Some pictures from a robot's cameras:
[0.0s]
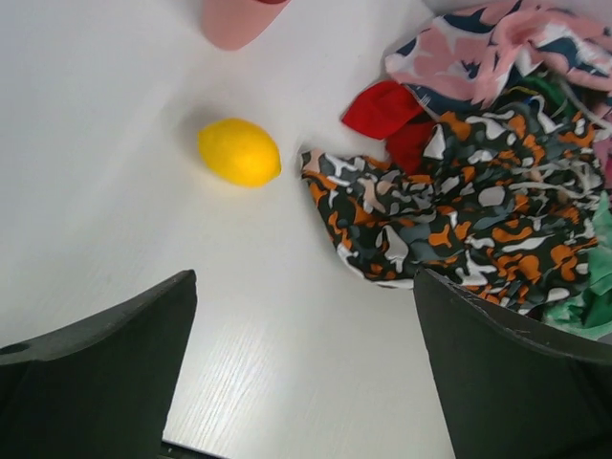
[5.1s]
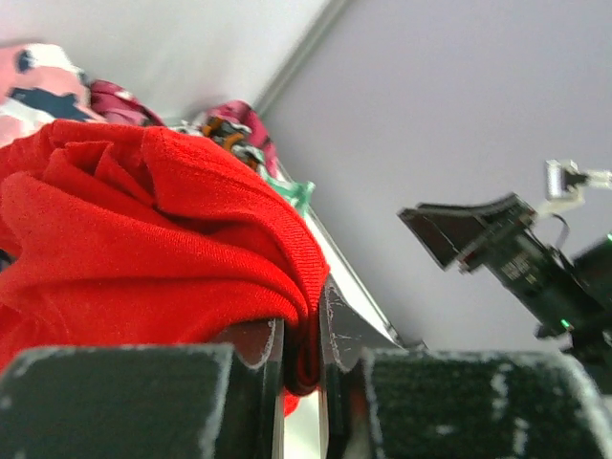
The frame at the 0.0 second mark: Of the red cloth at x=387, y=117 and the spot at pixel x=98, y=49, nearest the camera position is the spot at pixel x=98, y=49.
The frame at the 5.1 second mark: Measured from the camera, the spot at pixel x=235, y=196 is 10.8 centimetres away.
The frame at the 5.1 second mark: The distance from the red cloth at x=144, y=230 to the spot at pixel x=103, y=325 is 3.4 centimetres.
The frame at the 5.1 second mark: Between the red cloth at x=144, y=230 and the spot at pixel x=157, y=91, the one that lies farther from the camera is the spot at pixel x=157, y=91.
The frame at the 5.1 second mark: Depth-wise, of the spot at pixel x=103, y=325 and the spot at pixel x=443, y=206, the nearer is the spot at pixel x=103, y=325.
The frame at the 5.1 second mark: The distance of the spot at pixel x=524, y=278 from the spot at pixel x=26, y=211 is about 42.3 centimetres.
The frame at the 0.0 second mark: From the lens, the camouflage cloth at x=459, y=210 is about 42.9 centimetres away.
